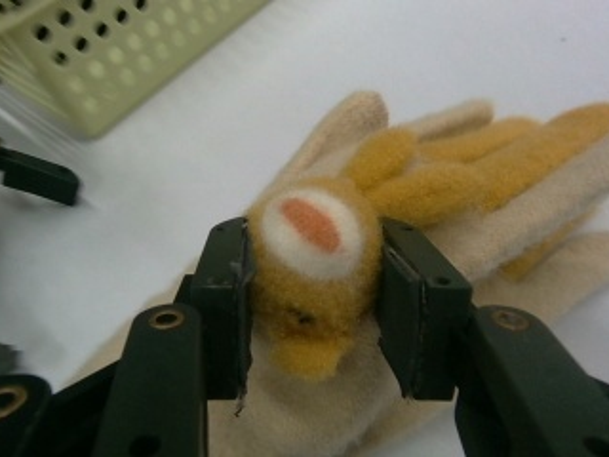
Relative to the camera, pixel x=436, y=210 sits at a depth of 11 cm.
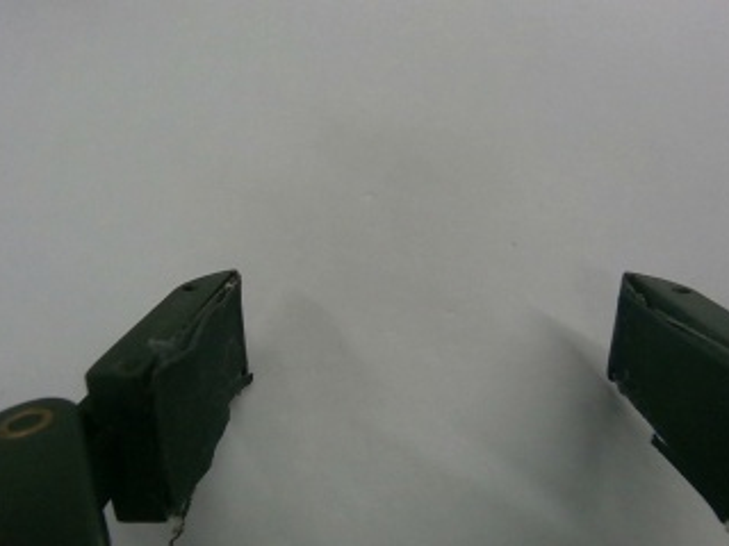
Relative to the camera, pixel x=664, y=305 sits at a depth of 8 cm.
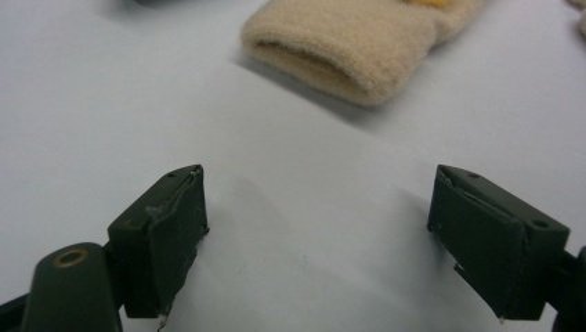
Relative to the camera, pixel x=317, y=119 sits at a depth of 13 cm.
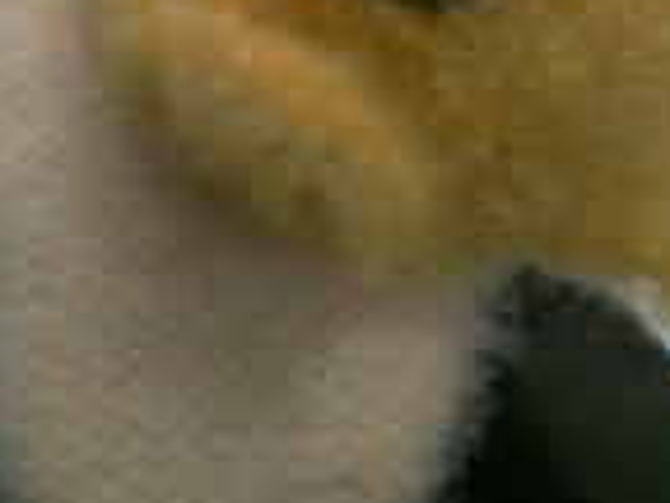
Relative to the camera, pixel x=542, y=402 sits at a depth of 8 cm.
